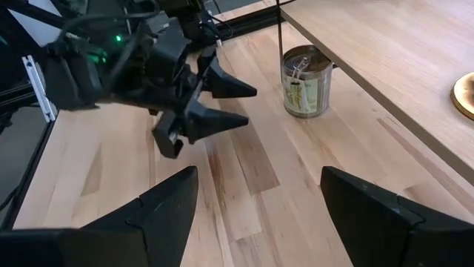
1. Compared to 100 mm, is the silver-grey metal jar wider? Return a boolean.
false
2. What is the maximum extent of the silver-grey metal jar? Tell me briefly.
Around 115 mm, longest side.
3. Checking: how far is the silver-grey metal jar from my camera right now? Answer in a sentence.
I'd say 350 mm.
